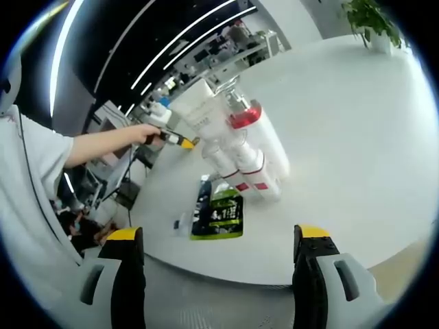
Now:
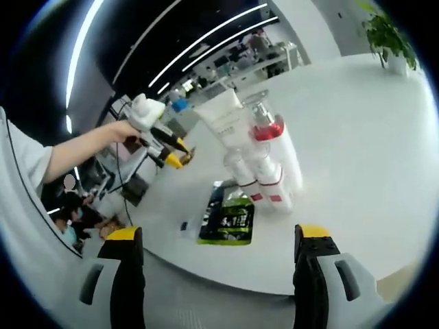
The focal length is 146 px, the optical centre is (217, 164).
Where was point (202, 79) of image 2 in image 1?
[183, 75]
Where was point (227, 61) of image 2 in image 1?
[207, 54]
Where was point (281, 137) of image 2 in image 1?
[259, 122]
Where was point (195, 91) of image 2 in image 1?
[177, 88]
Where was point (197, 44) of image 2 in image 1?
[176, 41]
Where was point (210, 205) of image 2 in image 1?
[199, 200]
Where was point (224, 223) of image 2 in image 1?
[215, 217]
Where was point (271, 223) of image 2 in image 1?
[261, 212]
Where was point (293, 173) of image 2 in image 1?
[278, 158]
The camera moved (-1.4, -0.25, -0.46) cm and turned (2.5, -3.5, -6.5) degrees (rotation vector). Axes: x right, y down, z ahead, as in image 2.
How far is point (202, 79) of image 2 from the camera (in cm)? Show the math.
Same point in image 1: (183, 75)
Lens distortion: too large to triangulate
Depth by eye ≈ 406.4 cm
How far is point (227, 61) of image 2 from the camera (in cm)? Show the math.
Same point in image 1: (207, 54)
Lens distortion: too large to triangulate
Depth by eye ≈ 367.3 cm
